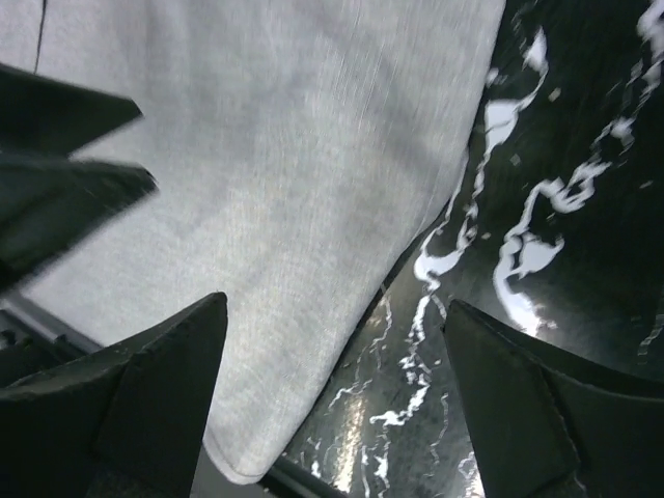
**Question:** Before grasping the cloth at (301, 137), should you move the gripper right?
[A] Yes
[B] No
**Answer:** [B]

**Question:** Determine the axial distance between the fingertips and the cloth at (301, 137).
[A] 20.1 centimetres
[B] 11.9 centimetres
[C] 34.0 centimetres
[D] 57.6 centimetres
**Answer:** [B]

